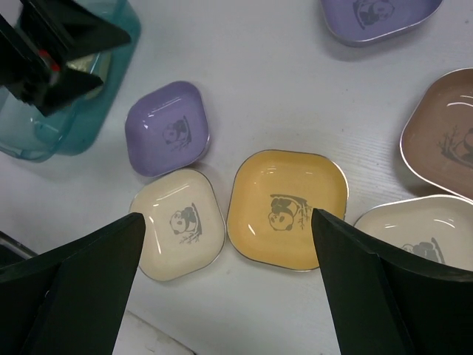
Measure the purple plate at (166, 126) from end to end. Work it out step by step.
Physical size ≈ 13.5 cm
Edge pixels: (127, 142), (206, 115)
Size in pixels = √((206 − 127)² + (142 − 115)²) = 83 px
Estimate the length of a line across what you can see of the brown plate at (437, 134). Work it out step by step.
Physical size ≈ 12.1 cm
Edge pixels: (436, 81), (436, 185)
Size in pixels = 185 − 81 = 104 px
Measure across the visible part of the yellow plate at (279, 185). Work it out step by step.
Physical size ≈ 14.7 cm
Edge pixels: (276, 264), (298, 152)
Size in pixels = √((298 − 276)² + (264 − 152)²) = 114 px
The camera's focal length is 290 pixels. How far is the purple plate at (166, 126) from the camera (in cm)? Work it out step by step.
Depth = focal length × physical size ÷ size in pixels = 290 × 13.5 ÷ 83 = 47.2 cm
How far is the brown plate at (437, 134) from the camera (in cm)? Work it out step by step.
Depth = focal length × physical size ÷ size in pixels = 290 × 12.1 ÷ 104 = 33.7 cm
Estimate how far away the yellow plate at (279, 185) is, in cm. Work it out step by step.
Depth = focal length × physical size ÷ size in pixels = 290 × 14.7 ÷ 114 = 37.4 cm
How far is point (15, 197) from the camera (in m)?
0.576
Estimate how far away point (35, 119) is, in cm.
60.4
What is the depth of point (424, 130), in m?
0.349
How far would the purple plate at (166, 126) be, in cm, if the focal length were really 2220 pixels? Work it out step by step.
Depth = focal length × physical size ÷ size in pixels = 2220 × 13.5 ÷ 83 = 361.1 cm
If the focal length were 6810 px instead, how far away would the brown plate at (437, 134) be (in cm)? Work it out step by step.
Depth = focal length × physical size ÷ size in pixels = 6810 × 12.1 ÷ 104 = 792.3 cm
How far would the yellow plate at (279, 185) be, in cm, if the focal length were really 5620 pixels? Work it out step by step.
Depth = focal length × physical size ÷ size in pixels = 5620 × 14.7 ÷ 114 = 724.7 cm
